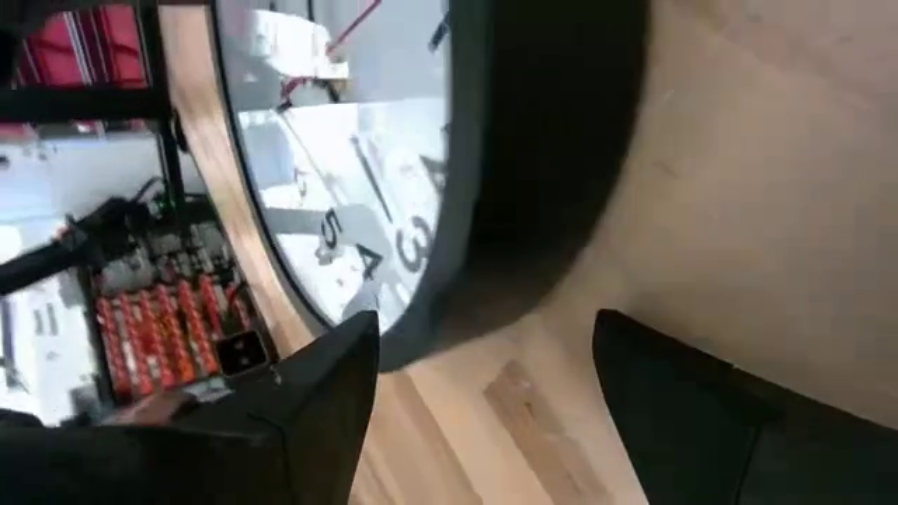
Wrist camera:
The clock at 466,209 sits 4 centimeters from the gripper's fingertips.
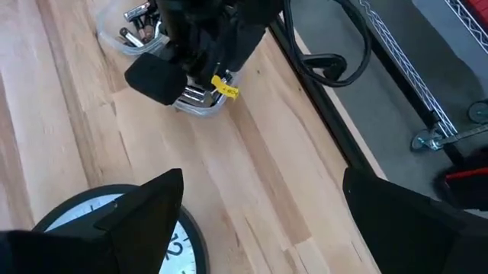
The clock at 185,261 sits 20 centimeters from the gripper's fingertips.
